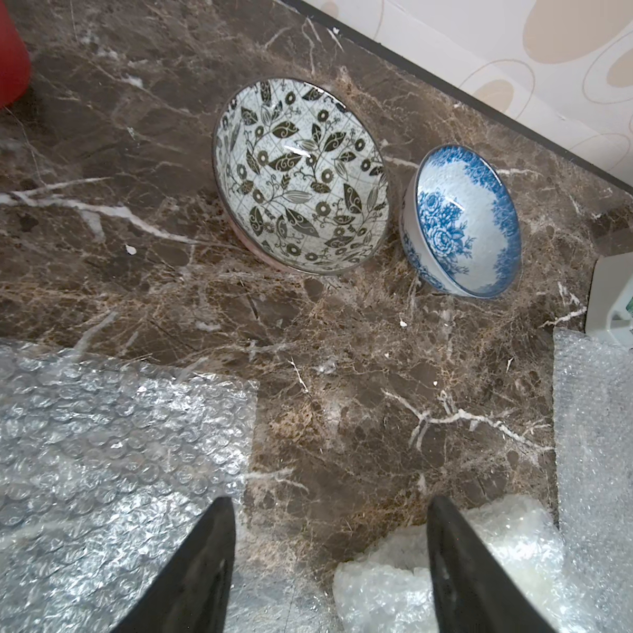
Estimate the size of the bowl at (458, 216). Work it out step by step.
Actual span ≈ 11.9 cm
Edges: (461, 145), (461, 295)
Apparent span = 295 - 145 = 150 px
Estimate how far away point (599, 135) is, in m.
0.496
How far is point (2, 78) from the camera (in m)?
0.171
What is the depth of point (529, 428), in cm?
35.6
